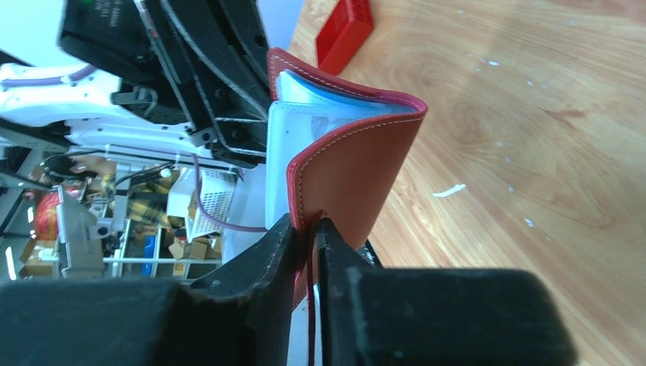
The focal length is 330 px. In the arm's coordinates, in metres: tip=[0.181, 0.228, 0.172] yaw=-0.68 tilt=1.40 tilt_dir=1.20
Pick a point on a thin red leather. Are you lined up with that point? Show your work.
Thin red leather: at (342, 173)
Going straight down, the gripper lands at: (514, 244)
Error right in the image ≈ 0.031 m (measured parallel to the ground, though from here the point appears left of the landing spot)
Error up in the image ≈ 0.013 m
Image right, in the arm's axes = (cos(yaw), sin(yaw)) = (cos(-0.68), sin(-0.68)) = (0.778, -0.629)
Image up, in the arm's axes = (-sin(yaw), cos(yaw)) = (0.629, 0.778)
Move = error right × image right + error up × image up = 0.031 × (0.778, -0.629) + 0.013 × (0.629, 0.778) = (0.032, -0.009) m
New position = tip + move = (0.181, 0.228) + (0.032, -0.009) = (0.213, 0.219) m
Length of the move = √(0.032² + (-0.009)²) = 0.033 m
Lined up (within 0.02 m)? 0.033 ≥ 0.02, so no
